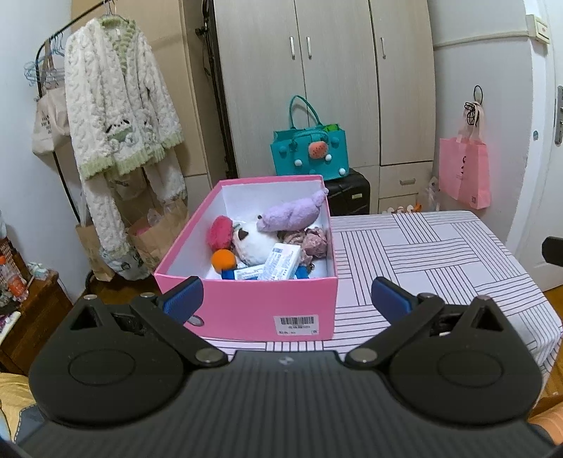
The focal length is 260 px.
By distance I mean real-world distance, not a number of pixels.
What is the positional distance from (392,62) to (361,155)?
49.5 cm

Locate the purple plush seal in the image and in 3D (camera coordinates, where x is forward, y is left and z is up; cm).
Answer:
[293, 214], at (39.9, -1.5, 0.6)

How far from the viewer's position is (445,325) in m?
0.077

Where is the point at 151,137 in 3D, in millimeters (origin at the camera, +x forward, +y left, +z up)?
(954, 551, 332)

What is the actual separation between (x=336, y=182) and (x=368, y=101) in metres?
0.433

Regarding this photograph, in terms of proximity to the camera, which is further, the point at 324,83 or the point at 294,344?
the point at 324,83

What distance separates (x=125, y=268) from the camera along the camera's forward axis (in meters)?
1.119

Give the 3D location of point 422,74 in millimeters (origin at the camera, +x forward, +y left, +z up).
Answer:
(1036, -685, 713)

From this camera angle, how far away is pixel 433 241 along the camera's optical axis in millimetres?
446

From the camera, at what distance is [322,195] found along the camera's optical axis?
15.98 inches

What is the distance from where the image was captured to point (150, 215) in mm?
1137

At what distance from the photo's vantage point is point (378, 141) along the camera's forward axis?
119.1 cm

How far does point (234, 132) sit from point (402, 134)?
820 millimetres

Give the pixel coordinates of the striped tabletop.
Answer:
(422, 254)

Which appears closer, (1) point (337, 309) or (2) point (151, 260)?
(1) point (337, 309)

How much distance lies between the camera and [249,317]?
281 mm

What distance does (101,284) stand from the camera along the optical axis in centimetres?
132.5

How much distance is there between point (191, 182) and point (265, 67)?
27.26 inches

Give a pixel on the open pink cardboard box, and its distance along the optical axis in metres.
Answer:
(246, 310), 0.274 metres

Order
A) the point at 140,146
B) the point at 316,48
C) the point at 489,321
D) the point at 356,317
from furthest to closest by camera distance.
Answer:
the point at 316,48 → the point at 140,146 → the point at 356,317 → the point at 489,321
